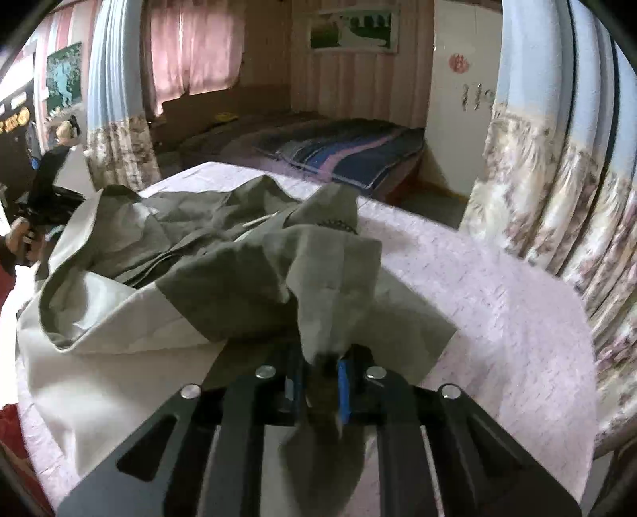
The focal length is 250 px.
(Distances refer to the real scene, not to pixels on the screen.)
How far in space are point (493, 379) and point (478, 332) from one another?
5.9 centimetres

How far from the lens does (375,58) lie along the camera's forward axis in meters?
2.221

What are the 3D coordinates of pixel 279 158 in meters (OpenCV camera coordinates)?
(-0.250, -0.639, 1.421)

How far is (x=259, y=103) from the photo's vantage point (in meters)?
2.817

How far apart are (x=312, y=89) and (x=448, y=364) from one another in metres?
3.771

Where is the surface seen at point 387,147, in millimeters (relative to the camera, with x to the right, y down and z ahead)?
(491, -822, 1591)

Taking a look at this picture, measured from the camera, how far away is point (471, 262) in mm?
309

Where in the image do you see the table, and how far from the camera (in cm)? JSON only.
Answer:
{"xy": [498, 286], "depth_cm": 26.7}

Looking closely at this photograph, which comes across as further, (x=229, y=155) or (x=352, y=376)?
(x=229, y=155)

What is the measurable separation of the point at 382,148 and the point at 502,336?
1618mm

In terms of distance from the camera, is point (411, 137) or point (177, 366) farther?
point (411, 137)

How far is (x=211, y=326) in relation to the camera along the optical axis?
162mm

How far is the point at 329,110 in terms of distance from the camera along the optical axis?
3015 millimetres

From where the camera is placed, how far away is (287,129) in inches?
78.86

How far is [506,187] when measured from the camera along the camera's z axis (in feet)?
1.061

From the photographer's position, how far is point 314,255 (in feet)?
0.389

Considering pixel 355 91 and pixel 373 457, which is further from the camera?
pixel 355 91

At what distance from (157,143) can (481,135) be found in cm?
318.5
